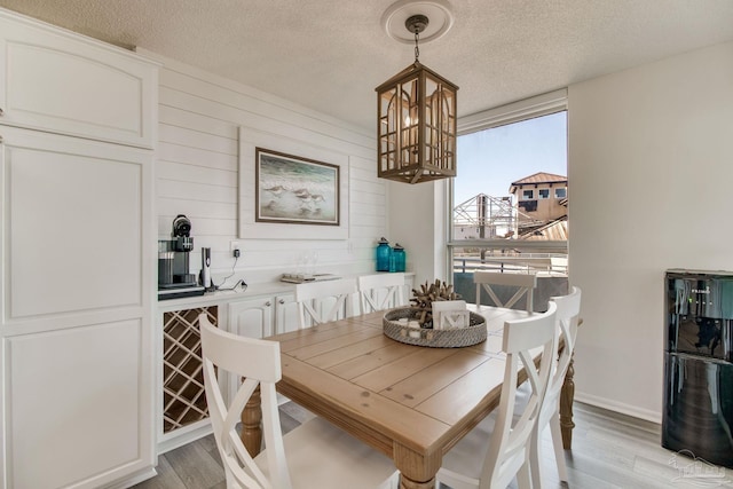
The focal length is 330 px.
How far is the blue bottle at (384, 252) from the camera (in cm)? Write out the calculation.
Edges: (383, 237), (382, 272)
Physical size ≈ 40.2 cm
Size in the image = sqrt((383 - 382)^2 + (272 - 237)^2) = 35 px
Distance = focal length * physical size / size in the image = 330 * 40.2 / 35 = 379.0 cm
